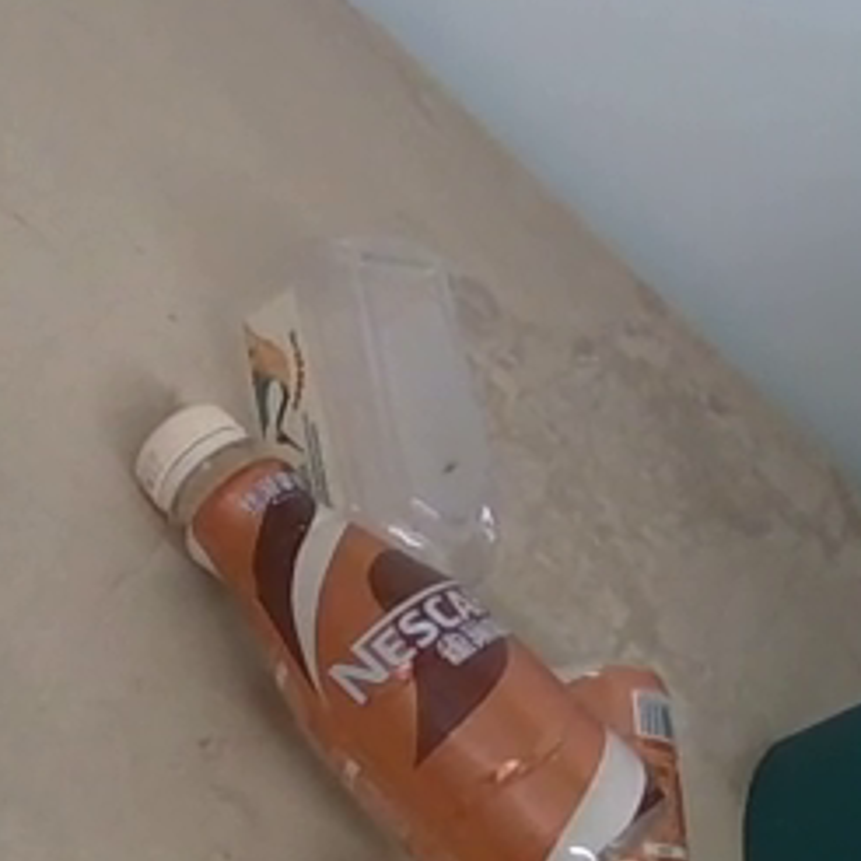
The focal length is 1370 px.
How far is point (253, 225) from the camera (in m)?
0.496
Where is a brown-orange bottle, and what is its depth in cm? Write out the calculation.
Pixel: (425, 708)
Endpoints: (305, 728), (451, 582)
Size in pixels = sqrt((451 - 305)^2 + (728 - 582)^2) = 206 px
Actual size: about 5.2 cm
Depth = focal length * actual size / size in pixels = 1370 * 5.2 / 206 = 34.6 cm
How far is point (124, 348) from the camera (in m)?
0.421
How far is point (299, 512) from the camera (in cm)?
36.4
